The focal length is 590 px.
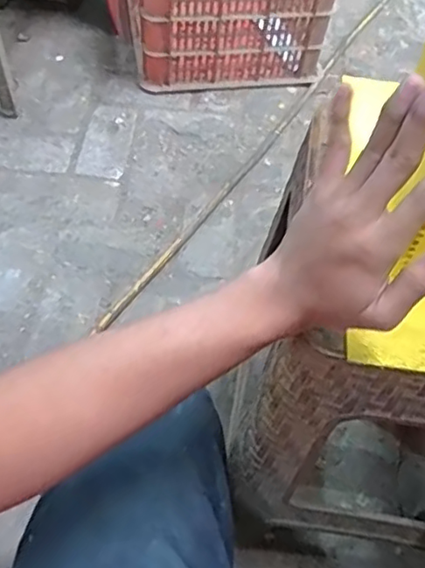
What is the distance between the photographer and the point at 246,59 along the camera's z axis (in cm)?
123.9

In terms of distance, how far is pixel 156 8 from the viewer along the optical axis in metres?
1.102

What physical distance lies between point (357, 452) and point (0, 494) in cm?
61.3

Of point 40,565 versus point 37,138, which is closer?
point 40,565

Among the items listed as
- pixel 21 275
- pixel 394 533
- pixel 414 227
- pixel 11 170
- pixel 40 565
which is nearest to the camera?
pixel 414 227

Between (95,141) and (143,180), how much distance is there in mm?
152

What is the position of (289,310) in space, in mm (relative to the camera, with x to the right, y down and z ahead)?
(48, 15, 374)

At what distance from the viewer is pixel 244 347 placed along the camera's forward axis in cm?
38.0

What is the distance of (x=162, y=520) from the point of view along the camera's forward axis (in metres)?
0.512

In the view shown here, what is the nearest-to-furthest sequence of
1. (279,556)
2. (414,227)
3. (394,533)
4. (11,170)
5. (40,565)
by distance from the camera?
(414,227)
(40,565)
(394,533)
(279,556)
(11,170)

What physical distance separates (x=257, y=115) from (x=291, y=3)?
0.241m

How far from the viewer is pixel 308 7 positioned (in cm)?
113.8

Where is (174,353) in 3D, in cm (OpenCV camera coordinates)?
(-2.3, 4.0, 36.9)

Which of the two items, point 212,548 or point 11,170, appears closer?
point 212,548

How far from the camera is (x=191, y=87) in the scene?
1272 mm

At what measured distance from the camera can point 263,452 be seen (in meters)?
0.570

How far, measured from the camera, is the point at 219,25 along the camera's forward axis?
115.4 cm

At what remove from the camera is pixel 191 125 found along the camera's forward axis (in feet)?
4.006

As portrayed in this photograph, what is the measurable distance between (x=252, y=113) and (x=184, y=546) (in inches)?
37.00

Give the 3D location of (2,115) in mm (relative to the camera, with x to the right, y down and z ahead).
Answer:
(-429, -347, 1182)

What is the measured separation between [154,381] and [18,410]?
7.8 centimetres

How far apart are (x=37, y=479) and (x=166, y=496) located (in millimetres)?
181

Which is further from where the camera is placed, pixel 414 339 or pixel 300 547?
pixel 300 547
